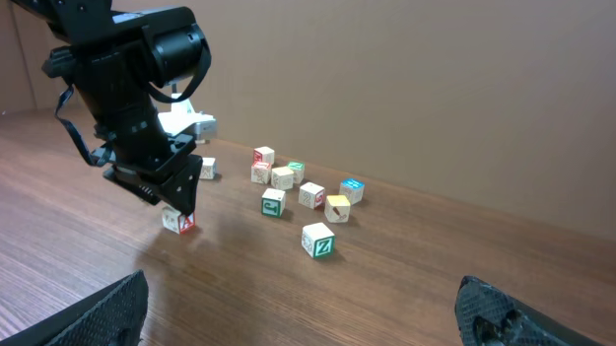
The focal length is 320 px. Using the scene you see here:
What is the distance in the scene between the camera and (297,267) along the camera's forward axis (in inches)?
14.98

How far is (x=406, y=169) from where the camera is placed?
0.61 m

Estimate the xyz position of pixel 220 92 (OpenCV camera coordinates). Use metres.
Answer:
(-0.200, -0.184, 0.726)

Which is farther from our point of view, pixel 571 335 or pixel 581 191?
pixel 581 191

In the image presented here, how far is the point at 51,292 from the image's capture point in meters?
0.31

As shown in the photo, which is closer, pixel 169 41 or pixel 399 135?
pixel 169 41

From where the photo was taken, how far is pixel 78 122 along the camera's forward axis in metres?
0.78

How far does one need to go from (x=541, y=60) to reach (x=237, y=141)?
59.4cm

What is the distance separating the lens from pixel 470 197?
58.4 cm

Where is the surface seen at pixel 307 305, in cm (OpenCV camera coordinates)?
(-0.1, 13.7, 33.0)

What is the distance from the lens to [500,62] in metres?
0.50

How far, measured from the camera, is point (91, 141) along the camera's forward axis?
2.236ft

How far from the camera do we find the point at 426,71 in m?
0.54

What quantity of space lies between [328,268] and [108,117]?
28.4 centimetres

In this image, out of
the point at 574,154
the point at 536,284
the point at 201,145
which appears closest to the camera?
the point at 536,284

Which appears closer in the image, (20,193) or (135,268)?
(135,268)

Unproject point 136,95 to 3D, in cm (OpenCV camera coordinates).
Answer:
(-16.3, -7.4, 29.9)

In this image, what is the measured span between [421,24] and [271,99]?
1.045 ft

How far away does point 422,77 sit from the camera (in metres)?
0.55

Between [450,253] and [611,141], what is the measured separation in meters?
0.30

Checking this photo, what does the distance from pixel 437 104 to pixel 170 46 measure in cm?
43.5

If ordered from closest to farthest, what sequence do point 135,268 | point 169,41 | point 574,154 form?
1. point 169,41
2. point 135,268
3. point 574,154

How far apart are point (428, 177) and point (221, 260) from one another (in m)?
0.41
